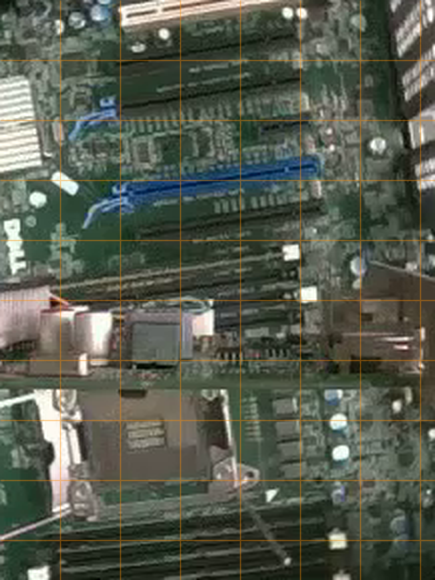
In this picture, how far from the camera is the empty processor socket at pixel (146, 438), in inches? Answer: 15.2 inches
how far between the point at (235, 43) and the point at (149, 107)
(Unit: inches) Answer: 2.0 inches
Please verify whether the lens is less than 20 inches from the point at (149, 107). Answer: yes
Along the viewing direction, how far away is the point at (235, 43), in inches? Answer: 14.5 inches
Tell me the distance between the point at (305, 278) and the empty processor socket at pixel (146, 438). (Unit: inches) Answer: 4.4 inches
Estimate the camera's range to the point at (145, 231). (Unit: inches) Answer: 14.7 inches
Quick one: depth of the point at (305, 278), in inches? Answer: 14.3 inches
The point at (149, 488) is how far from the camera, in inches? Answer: 15.3 inches
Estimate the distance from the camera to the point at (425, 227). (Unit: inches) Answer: 14.9 inches
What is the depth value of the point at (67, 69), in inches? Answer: 14.9 inches
